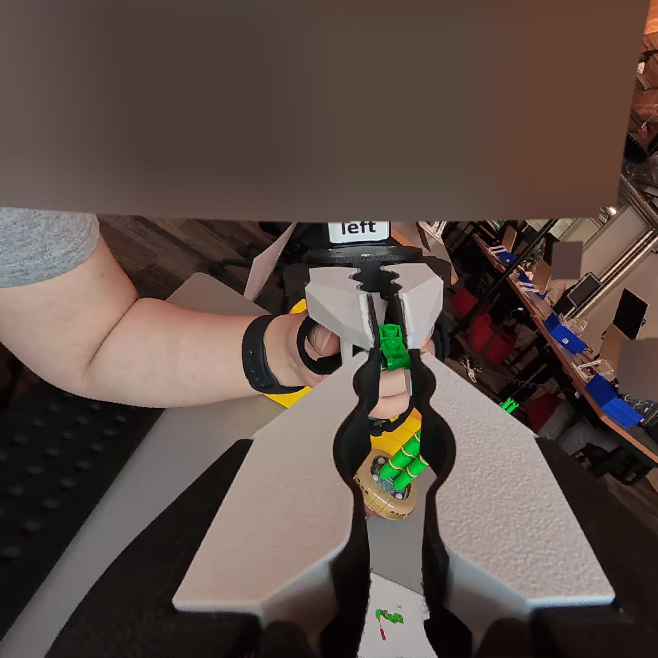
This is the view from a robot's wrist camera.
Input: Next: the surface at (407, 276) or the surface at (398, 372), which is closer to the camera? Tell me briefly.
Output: the surface at (407, 276)
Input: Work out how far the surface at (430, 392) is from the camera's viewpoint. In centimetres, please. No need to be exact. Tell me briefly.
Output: The camera is 11cm from the surface at (430, 392).
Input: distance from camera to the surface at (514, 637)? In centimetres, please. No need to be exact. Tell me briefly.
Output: That's 5cm.
